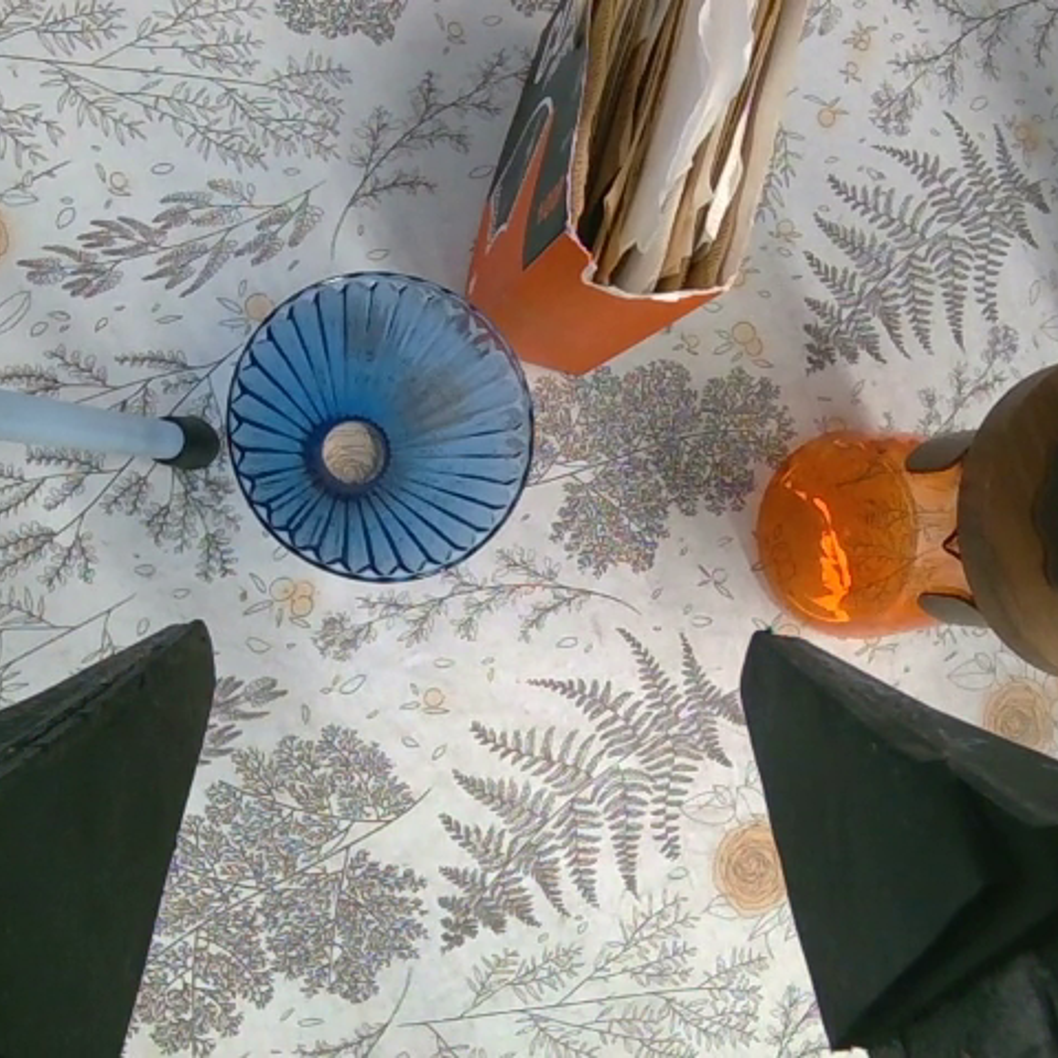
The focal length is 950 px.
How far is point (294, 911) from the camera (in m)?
0.359
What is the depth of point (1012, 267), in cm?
44.6
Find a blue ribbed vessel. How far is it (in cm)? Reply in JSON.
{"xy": [380, 397], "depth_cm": 35.4}
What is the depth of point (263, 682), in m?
0.358
